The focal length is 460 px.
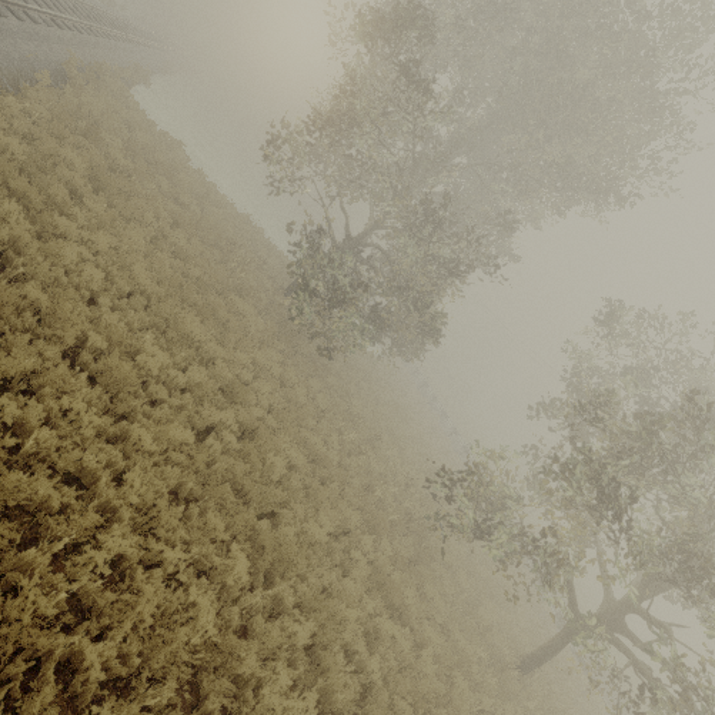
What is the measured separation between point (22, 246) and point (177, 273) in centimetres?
486

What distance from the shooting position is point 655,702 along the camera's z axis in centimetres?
1024

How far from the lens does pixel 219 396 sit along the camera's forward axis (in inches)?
389

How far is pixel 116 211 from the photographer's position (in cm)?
1114

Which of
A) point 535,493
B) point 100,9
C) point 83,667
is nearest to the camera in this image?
point 83,667

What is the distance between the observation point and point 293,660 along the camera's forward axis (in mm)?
7005

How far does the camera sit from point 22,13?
548 inches

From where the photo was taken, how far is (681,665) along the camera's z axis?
964cm

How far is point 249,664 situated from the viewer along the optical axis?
5.55m

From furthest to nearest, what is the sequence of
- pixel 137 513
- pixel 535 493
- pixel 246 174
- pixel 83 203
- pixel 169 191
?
pixel 246 174, pixel 535 493, pixel 169 191, pixel 83 203, pixel 137 513

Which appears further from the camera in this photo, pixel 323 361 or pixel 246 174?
pixel 246 174

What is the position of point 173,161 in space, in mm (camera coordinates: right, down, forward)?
(-8024, -8469, 19023)

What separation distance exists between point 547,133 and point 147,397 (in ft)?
51.1

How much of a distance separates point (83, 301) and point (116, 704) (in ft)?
21.5

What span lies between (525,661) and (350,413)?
9.37 m

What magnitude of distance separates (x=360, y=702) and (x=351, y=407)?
10.9 m

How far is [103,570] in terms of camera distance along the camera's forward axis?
4.96m

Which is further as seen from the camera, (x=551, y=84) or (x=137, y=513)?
(x=551, y=84)

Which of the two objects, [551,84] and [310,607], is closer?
[310,607]

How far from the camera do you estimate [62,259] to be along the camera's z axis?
310 inches

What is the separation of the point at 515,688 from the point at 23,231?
52.8 ft

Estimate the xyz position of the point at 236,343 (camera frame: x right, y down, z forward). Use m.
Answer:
(-3.40, -0.40, 12.35)
